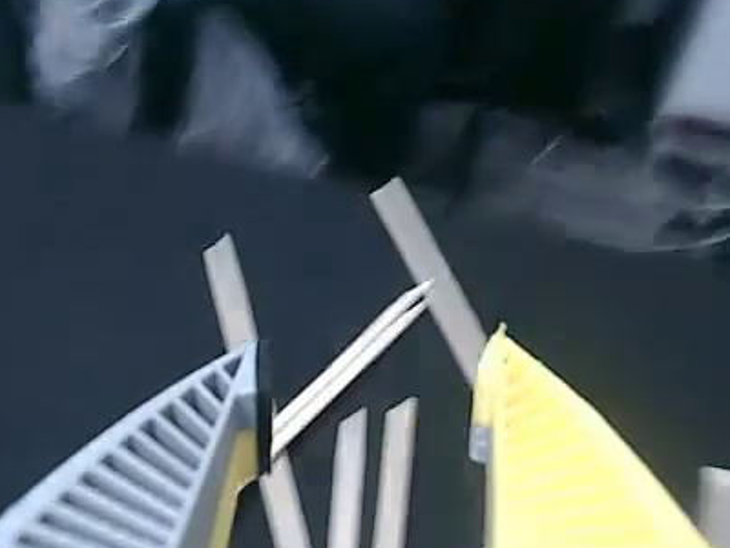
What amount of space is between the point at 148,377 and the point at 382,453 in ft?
0.373

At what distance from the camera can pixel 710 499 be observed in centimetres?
39.0

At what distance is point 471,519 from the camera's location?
14.19 inches

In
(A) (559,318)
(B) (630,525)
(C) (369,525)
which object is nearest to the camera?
(B) (630,525)

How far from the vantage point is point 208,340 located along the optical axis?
0.406m

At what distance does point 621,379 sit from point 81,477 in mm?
386

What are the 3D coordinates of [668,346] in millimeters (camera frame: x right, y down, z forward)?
(165, 39, 461)

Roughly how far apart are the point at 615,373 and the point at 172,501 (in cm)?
38.2

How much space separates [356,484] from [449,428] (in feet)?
0.178

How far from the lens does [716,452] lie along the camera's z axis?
16.50 inches

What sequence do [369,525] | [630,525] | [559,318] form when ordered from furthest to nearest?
1. [559,318]
2. [369,525]
3. [630,525]

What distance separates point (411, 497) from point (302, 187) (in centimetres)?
20.7

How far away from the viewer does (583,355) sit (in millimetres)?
448

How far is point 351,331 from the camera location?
42.3 cm

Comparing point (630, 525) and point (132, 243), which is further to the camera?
point (132, 243)

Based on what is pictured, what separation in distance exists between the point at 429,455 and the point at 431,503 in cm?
2.3

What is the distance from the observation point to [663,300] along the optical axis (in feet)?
1.584

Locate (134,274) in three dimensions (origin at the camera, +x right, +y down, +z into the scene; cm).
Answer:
(-12.1, 0.1, 42.9)

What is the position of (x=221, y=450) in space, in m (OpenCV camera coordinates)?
(-0.018, 0.022, 0.106)

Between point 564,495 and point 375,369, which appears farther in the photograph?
point 375,369

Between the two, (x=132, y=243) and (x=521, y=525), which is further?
(x=132, y=243)

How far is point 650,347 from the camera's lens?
1.503 feet

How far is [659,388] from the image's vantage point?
1.448 ft
